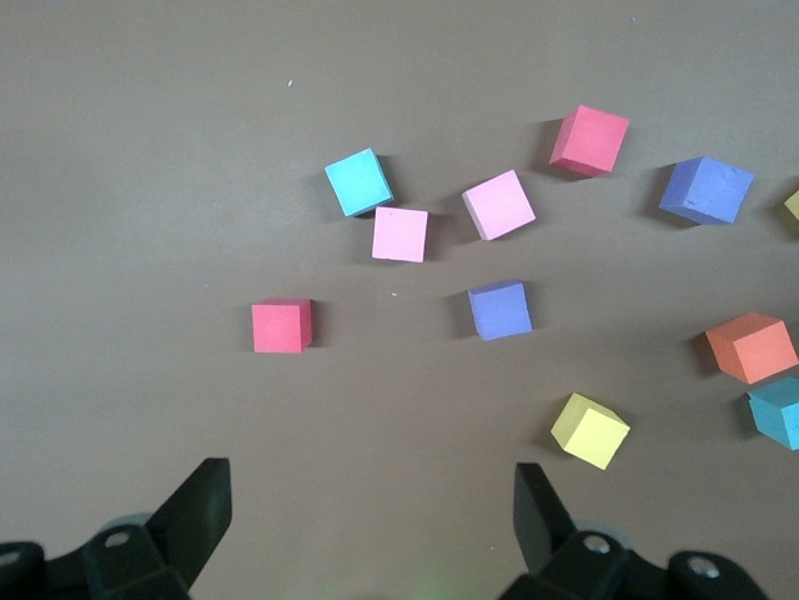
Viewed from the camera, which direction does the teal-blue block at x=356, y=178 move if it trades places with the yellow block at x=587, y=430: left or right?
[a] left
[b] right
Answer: [b] right
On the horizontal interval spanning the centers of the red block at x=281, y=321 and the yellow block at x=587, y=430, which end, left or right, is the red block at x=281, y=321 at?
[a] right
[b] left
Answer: [b] left
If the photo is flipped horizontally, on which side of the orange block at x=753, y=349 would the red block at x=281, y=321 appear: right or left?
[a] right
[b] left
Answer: [a] right
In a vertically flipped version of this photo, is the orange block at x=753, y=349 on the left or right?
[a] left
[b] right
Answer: [b] right
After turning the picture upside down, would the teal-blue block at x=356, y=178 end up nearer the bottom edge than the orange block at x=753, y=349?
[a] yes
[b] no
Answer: [a] yes
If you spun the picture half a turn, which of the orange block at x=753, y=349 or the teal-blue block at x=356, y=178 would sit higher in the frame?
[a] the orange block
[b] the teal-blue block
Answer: [a] the orange block
